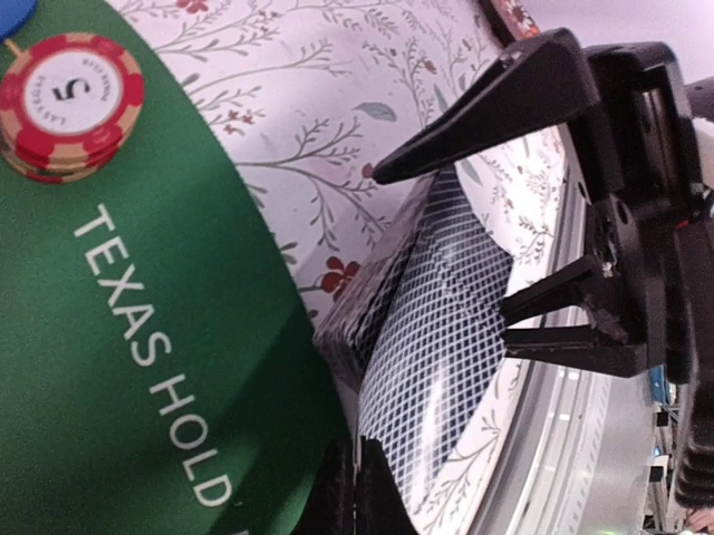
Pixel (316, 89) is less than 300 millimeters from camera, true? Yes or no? yes
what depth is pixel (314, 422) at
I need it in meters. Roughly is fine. around 0.11 meters
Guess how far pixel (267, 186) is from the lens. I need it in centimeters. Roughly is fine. around 12 centimeters
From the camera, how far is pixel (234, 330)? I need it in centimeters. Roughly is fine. around 10 centimeters
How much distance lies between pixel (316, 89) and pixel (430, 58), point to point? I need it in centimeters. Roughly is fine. around 11 centimeters
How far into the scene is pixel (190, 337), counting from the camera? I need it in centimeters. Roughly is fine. around 9 centimeters
